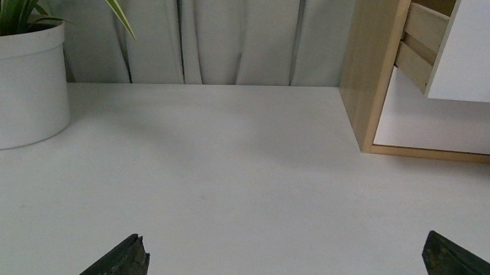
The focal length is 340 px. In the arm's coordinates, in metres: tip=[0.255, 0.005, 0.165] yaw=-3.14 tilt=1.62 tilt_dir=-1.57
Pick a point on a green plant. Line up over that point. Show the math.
Green plant: at (17, 83)
Where the gripper would land: below the image
Error right in the image ≈ -0.277 m
Error up in the image ≈ 0.312 m
Image right, in the arm's axes = (cos(yaw), sin(yaw)) = (cos(-3.14), sin(-3.14)) = (-1.000, -0.002)
Image up, in the arm's axes = (-sin(yaw), cos(yaw)) = (0.002, -1.000)
Move = error right × image right + error up × image up = -0.277 × (-1.000, -0.002) + 0.312 × (0.002, -1.000) = (0.278, -0.311) m
New position = tip + move = (0.255, 0.005) + (0.278, -0.311) = (0.533, -0.306) m
Length of the move = √(0.278² + (-0.311)²) = 0.417 m
Lined up before the move (within 0.02 m)? 0.417 ≥ 0.02, so no
